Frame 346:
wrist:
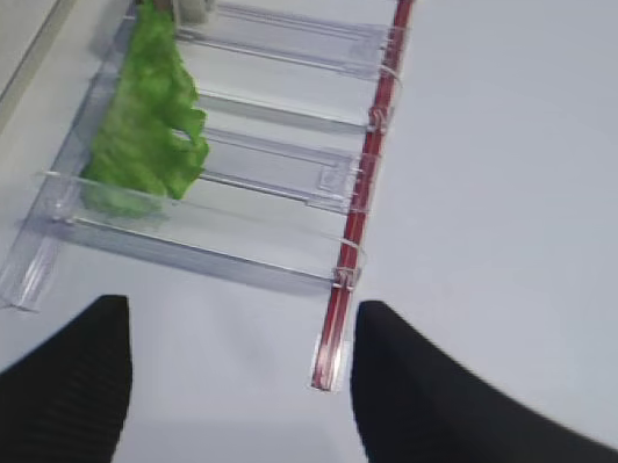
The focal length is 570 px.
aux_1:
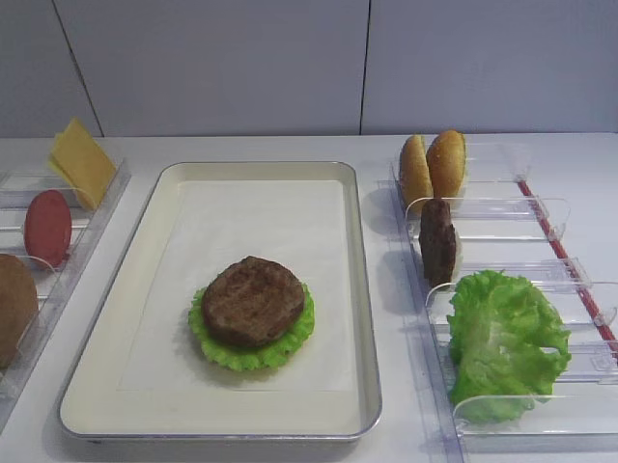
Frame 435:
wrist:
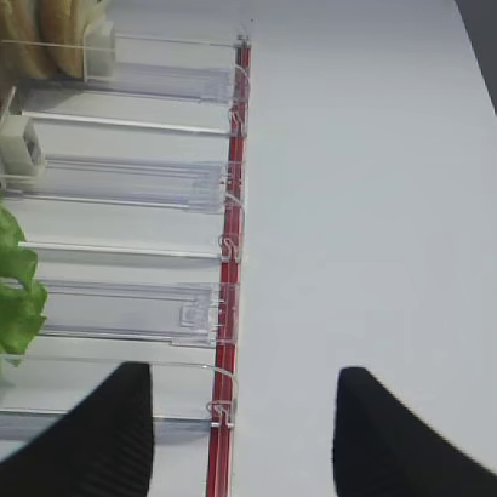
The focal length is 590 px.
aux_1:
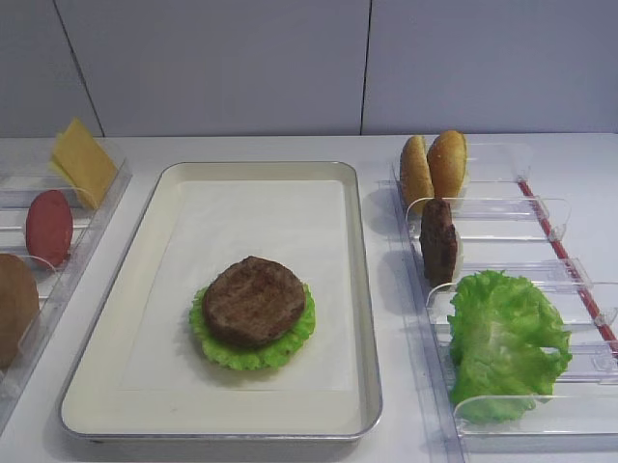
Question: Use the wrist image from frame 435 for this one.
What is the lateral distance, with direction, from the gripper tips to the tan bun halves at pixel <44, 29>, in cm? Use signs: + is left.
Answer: 13.5

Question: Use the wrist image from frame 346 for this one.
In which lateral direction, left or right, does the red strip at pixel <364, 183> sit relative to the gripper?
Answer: right

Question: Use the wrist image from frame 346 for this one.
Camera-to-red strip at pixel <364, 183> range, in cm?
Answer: 33.8

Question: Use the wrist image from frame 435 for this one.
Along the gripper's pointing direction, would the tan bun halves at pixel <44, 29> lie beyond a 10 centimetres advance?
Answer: yes

